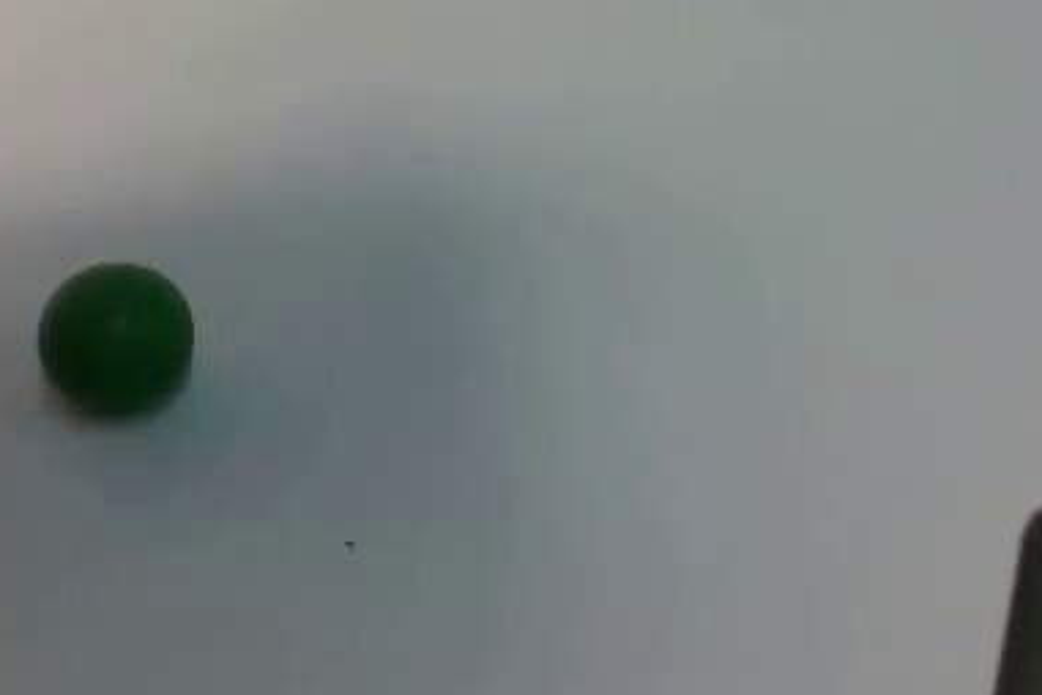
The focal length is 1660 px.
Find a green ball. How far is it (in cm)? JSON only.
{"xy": [118, 324], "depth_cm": 46.6}
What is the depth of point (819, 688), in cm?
41.7
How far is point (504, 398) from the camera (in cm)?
48.5
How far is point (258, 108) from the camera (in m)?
0.579
